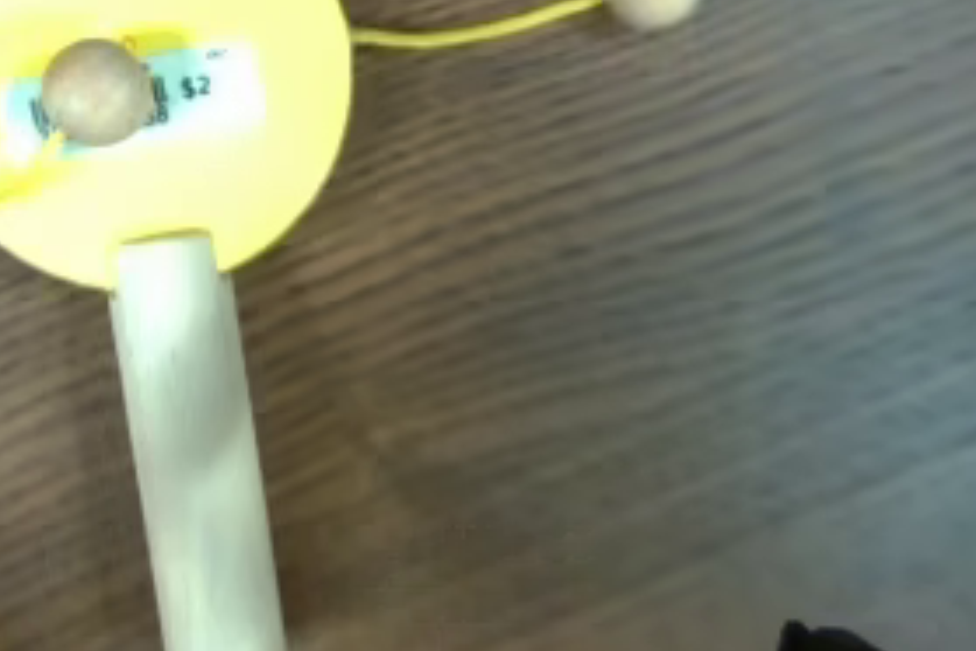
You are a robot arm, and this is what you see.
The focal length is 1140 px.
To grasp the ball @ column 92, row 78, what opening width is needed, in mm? 12 millimetres.
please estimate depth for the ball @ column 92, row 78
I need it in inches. 4.9 inches.
